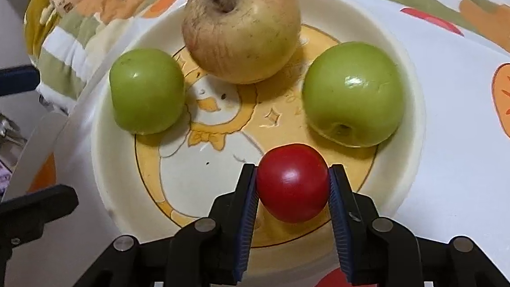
Seen from the camera, the large red-yellow apple at pixel (241, 18) lies at a depth of 129 millimeters.
The width across the green apple at pixel (352, 91) works out to 50 millimeters.
